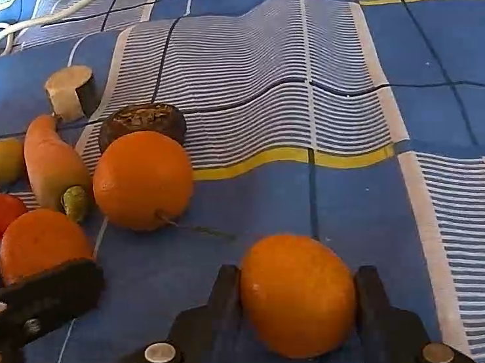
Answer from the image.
1. Based on the photo, is the big orange at 297,290 too wide to grip with fingers that open to 0.01 metres?
1) No
2) Yes
2) Yes
2. Which way across the photo must the big orange at 297,290 be dragged so that it reaches the carrot? Pick right or left.
1) left
2) right
1) left
3. The big orange at 297,290 is fixed in place. Closer to the camera or farther from it: which way does the carrot have to go to reach it?
1) farther
2) closer
2) closer
